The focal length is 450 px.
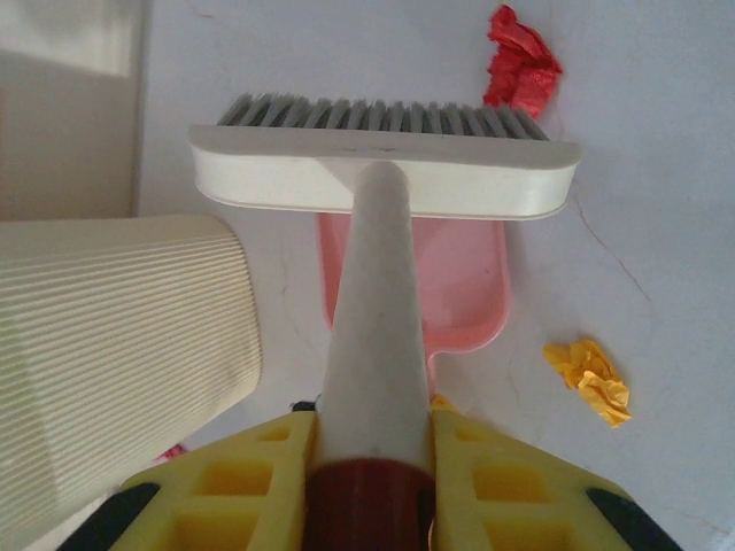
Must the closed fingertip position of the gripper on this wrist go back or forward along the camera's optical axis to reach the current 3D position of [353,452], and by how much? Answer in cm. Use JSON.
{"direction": "back", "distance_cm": 1.8}

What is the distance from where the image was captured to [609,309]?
27.2cm

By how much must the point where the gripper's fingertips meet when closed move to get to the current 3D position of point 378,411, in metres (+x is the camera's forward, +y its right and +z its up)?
(-0.013, 0.001, 0.009)

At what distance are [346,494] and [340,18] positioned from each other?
0.34 metres

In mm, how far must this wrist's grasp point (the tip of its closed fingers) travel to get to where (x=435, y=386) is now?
265

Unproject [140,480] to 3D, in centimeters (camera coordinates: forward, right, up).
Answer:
(6.8, -3.4, -3.1)

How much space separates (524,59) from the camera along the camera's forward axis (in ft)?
0.85

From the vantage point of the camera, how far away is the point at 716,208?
234 mm

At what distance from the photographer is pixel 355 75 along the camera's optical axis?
332mm

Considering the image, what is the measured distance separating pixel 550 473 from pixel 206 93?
1.444 ft

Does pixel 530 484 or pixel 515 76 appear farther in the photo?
pixel 515 76

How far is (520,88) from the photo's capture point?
26.2 centimetres

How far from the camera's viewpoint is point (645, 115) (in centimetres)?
24.3

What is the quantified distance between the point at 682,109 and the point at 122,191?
54.1cm

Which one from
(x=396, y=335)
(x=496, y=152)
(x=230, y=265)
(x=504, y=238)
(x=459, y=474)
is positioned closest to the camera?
(x=459, y=474)

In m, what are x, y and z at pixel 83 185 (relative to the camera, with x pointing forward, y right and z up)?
(0.491, -0.309, 0.099)

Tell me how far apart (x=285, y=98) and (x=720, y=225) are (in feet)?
0.76

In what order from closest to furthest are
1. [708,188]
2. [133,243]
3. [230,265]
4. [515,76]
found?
[708,188] → [515,76] → [133,243] → [230,265]

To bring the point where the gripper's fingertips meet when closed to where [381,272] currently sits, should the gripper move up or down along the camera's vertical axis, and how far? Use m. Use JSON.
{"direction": "up", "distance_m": 0.034}

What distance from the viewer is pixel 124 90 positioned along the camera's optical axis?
482 millimetres

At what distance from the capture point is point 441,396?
1.060ft

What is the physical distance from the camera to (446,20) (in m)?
0.29

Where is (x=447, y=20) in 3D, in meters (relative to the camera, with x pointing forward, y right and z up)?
(0.288, 0.053, 0.165)

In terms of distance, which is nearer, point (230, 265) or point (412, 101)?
point (412, 101)

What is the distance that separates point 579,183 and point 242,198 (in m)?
0.20

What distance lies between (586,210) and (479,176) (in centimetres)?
14.4

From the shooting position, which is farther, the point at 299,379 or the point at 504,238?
the point at 299,379
